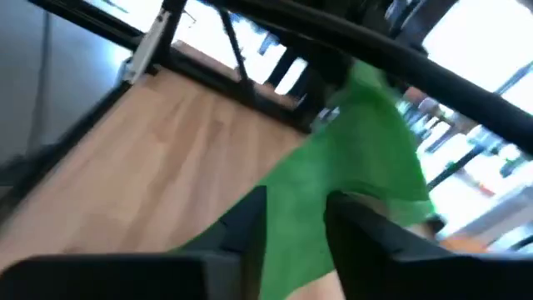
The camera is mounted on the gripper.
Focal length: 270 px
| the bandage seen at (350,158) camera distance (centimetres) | 11.1 |
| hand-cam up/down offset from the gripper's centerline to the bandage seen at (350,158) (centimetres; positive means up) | 1.4 |
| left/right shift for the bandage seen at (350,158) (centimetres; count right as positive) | 2.2 |
